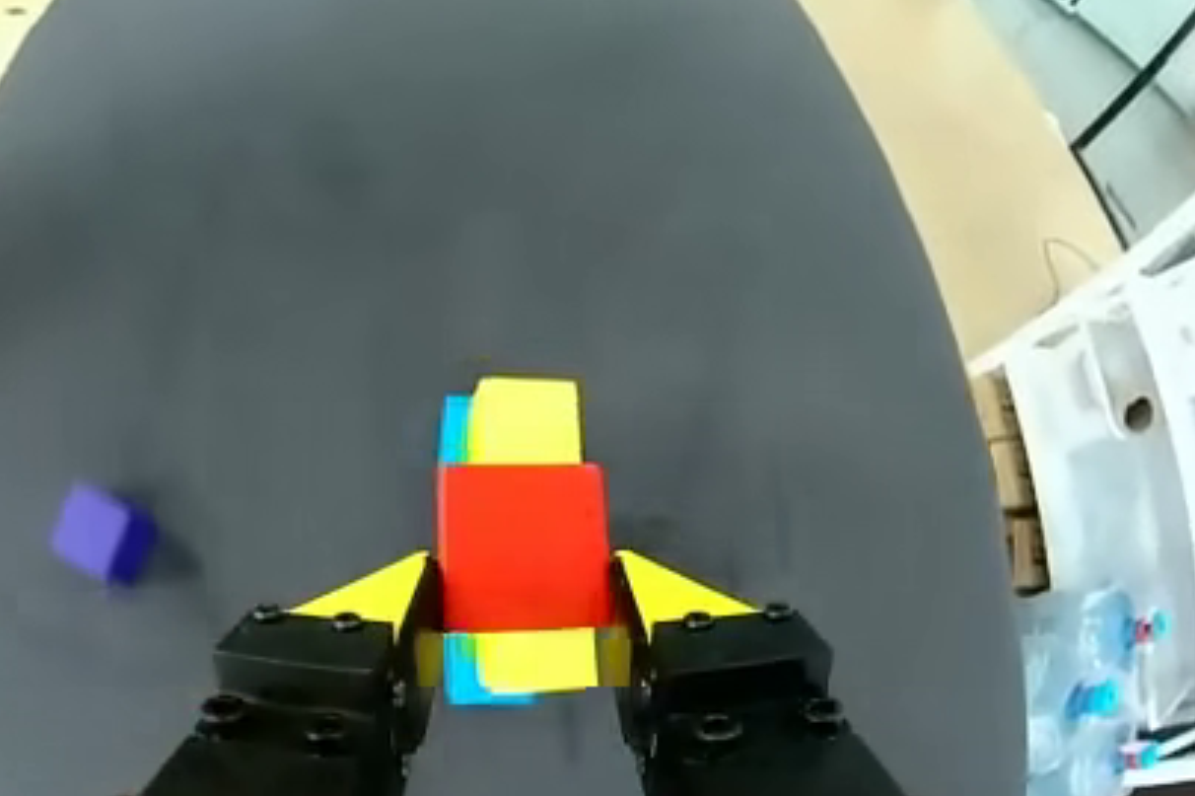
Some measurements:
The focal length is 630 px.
To stretch a string straight from the camera to one object, which needs the shorter string, the small purple cube at (102, 534) or the red cube at (522, 534)? The red cube.
Poking the small purple cube at (102, 534) so it drifts toward the red cube at (522, 534): left or right side, as the camera sees it? Left.
Suppose the red cube at (522, 534) and the small purple cube at (102, 534) were shifted, keeping their distances from the camera, so it looked straight through both. Which would be in front, the small purple cube at (102, 534) or the red cube at (522, 534)? The red cube.
